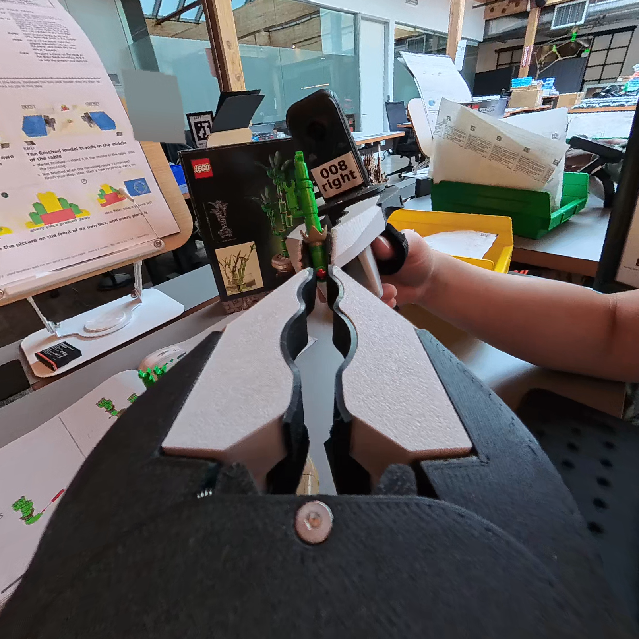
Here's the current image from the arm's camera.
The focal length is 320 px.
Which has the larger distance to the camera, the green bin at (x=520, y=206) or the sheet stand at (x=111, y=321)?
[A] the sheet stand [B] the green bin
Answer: B
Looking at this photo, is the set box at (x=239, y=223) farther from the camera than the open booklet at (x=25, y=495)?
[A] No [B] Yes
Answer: B
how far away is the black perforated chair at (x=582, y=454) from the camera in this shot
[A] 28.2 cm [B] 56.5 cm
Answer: A
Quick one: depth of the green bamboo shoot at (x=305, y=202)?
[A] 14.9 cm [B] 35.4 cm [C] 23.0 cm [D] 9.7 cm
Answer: A
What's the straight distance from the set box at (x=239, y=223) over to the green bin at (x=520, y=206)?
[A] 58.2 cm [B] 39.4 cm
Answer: A
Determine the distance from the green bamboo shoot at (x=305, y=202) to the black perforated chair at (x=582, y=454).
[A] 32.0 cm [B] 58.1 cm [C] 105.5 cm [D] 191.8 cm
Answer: A
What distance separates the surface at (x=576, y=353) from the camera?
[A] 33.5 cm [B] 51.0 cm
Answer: A
